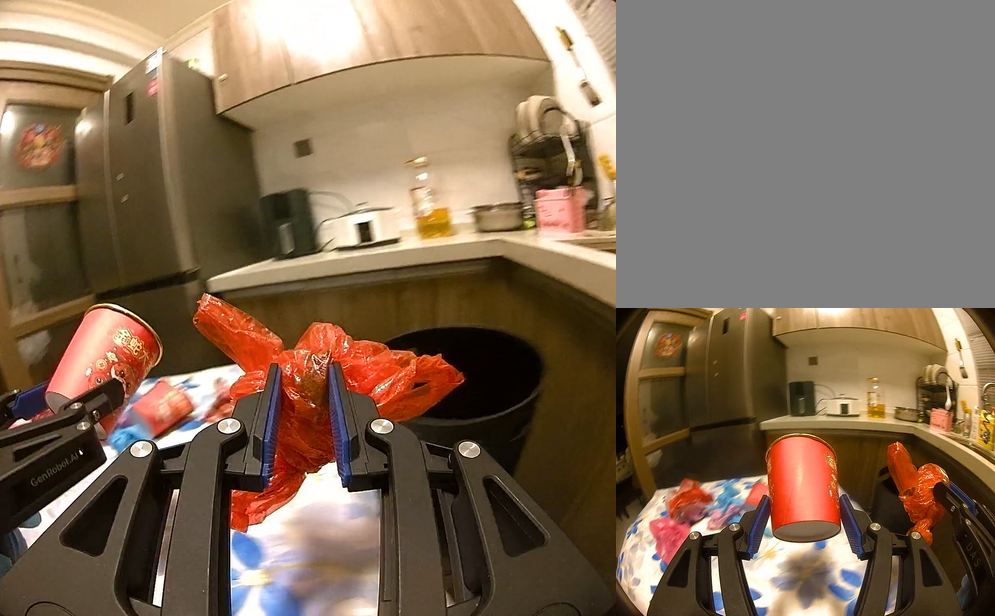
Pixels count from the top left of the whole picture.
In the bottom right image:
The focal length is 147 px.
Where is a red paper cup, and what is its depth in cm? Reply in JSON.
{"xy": [803, 488], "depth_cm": 9.9}
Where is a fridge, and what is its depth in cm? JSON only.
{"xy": [722, 379], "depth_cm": 72.9}
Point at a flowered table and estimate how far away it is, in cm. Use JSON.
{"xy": [806, 575], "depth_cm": 18.8}
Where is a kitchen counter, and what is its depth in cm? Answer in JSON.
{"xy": [852, 422], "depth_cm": 78.7}
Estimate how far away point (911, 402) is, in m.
1.07
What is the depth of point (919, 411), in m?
0.89
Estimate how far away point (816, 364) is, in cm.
117.5
